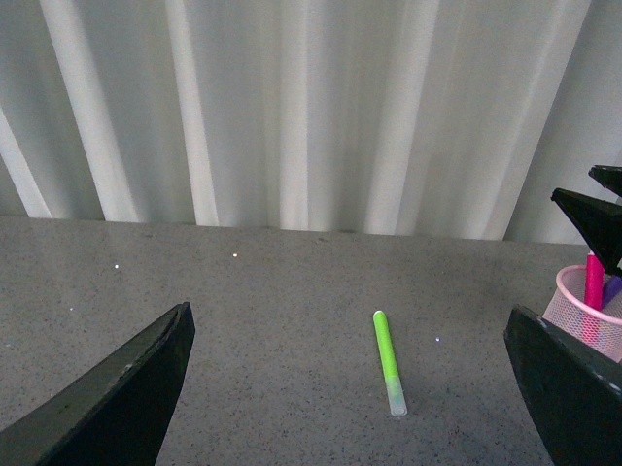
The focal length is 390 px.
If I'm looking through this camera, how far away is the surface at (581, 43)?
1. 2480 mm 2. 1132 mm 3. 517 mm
3
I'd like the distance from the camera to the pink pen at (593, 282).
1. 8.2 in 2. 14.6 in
2
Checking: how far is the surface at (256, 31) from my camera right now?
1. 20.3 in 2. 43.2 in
1
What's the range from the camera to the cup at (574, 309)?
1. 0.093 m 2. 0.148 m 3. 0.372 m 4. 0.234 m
3
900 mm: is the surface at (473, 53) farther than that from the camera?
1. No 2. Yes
1
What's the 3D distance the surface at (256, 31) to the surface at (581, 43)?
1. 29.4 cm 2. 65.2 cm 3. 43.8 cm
3
